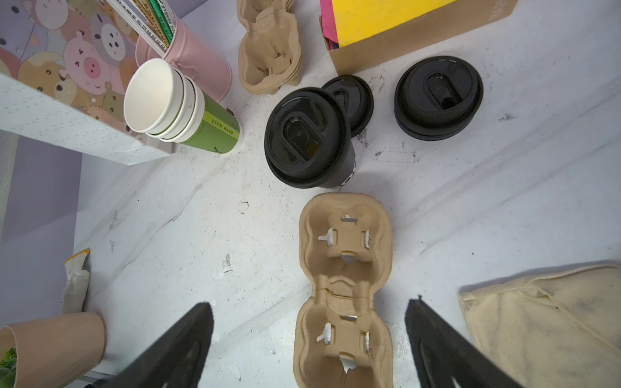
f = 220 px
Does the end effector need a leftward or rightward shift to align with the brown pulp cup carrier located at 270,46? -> left
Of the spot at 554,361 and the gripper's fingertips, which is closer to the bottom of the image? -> the spot at 554,361
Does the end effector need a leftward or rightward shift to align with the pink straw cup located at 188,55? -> left
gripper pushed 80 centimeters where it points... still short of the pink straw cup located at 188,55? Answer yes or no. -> no
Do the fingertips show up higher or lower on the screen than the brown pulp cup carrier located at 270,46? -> lower
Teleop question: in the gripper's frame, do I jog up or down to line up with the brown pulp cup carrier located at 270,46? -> up
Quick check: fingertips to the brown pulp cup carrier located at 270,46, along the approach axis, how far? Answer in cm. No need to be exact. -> 34 centimeters
